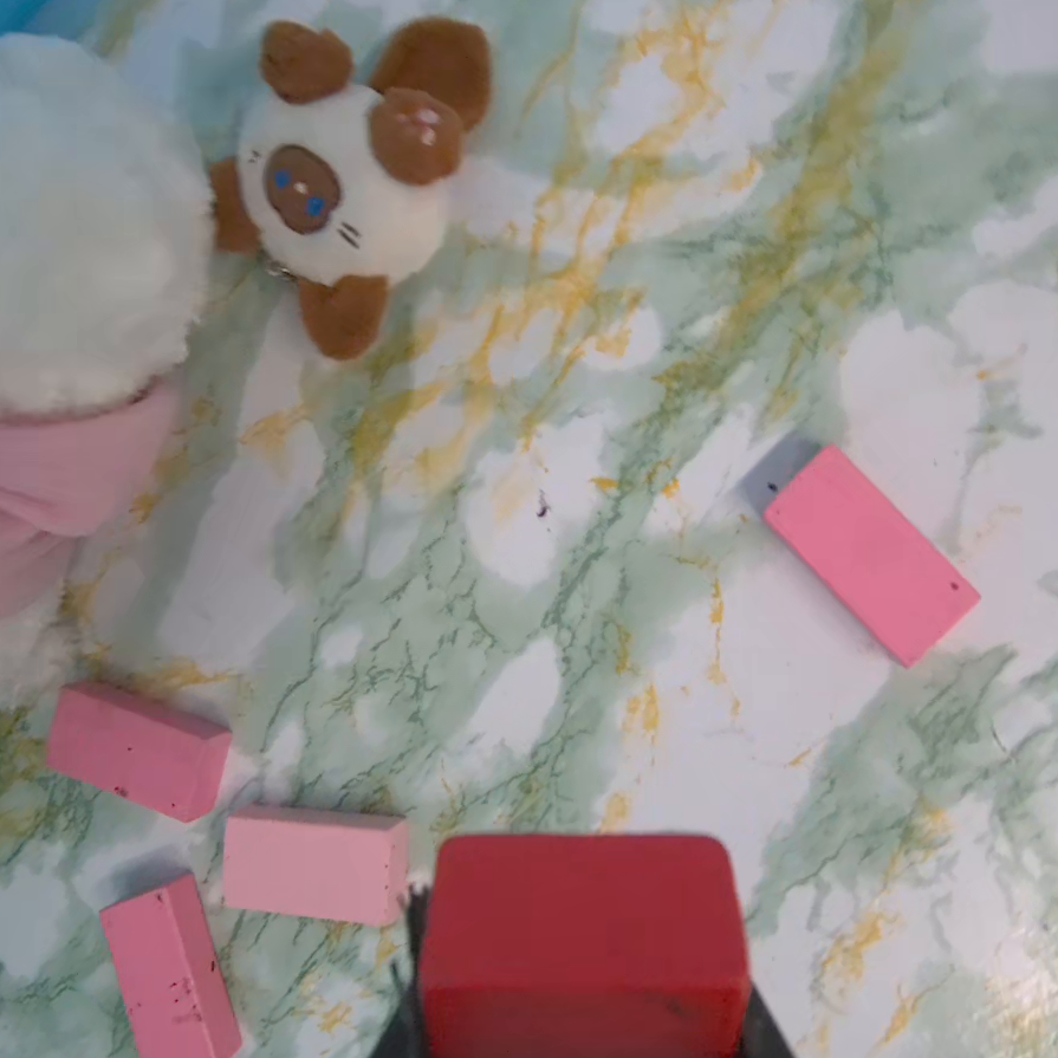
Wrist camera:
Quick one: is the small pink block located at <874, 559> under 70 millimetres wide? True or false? True.
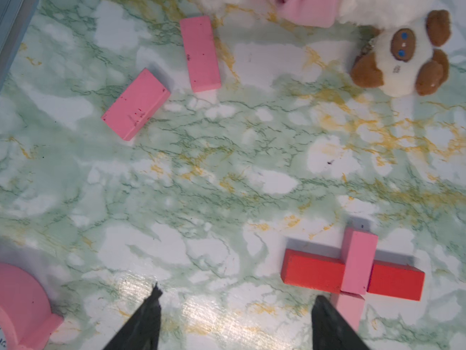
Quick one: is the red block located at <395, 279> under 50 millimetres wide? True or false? True.
